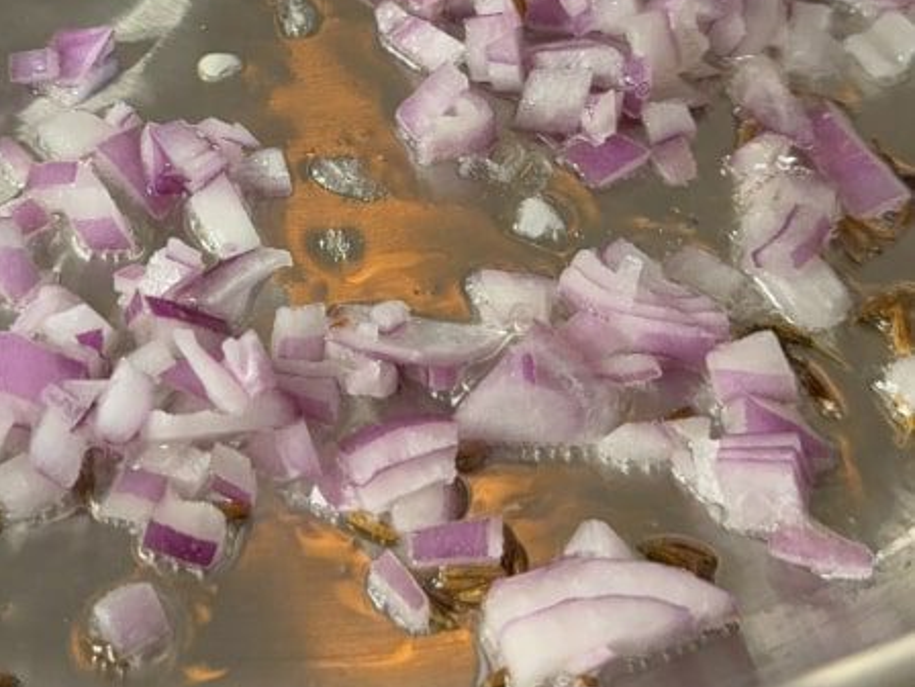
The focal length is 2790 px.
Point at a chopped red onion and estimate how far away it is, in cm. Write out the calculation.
Position in the image: (595, 616)
Edge pixels: (483, 634), (728, 596)
Size in pixels = √((728 - 483)² + (634 - 596)²) = 248 px
Physical size ≈ 3.7 cm
Depth = focal length × physical size / size in pixels = 2790 × 3.7 / 248 = 41.6 cm
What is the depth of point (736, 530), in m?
0.44
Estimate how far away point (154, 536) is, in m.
0.44
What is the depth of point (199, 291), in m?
0.47
